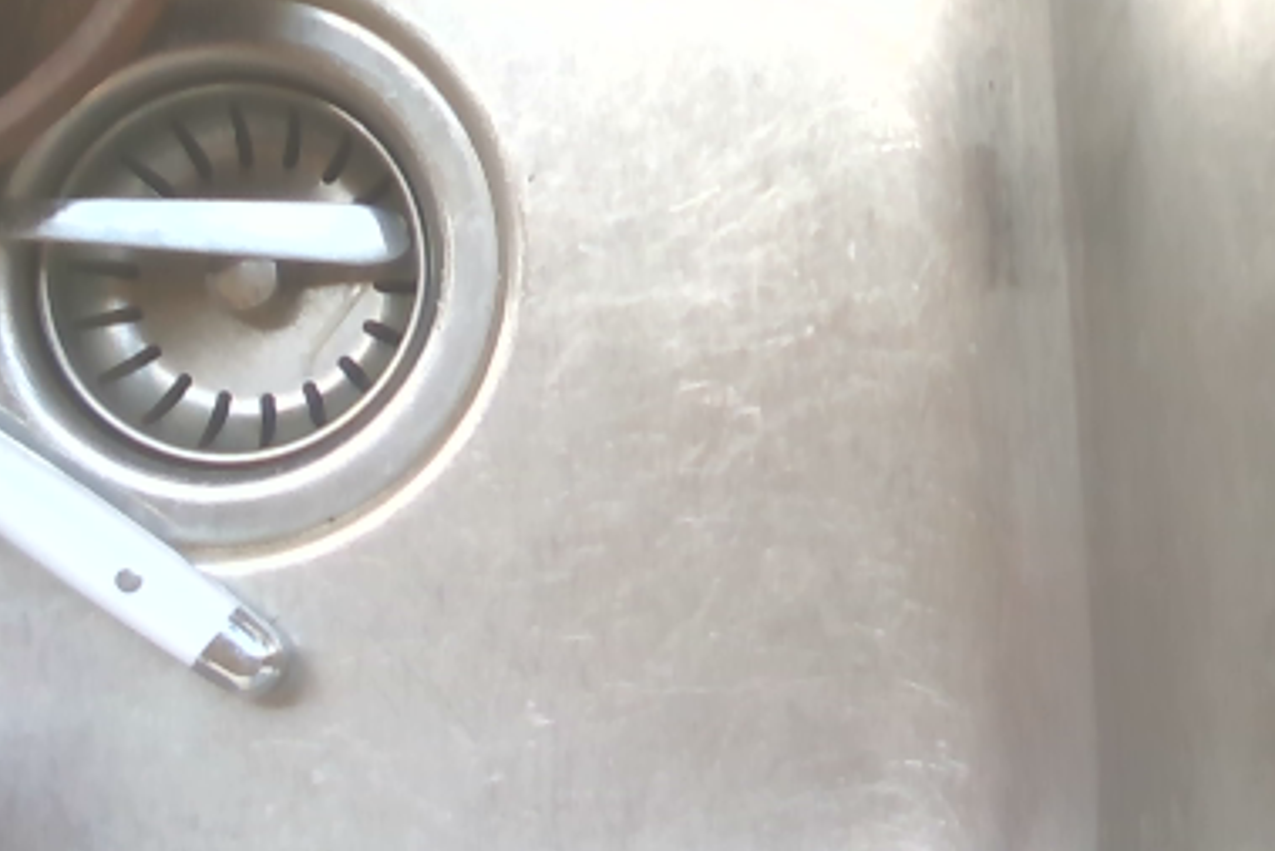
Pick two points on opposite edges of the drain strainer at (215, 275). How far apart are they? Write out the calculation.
Real size ≈ 8.0 cm
Endpoints: (41, 285), (424, 264)
Size in pixels = √((424 - 41)² + (285 - 264)²) = 384 px
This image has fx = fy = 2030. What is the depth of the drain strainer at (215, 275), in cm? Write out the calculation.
Depth = focal length · real size / size in pixels = 2030 · 8.0 / 384 = 42.3 cm
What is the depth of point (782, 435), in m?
0.423
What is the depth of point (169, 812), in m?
0.418
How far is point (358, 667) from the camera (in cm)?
42.0
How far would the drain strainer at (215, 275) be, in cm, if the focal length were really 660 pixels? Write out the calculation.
Depth = focal length · real size / size in pixels = 660 · 8.0 / 384 = 13.8 cm
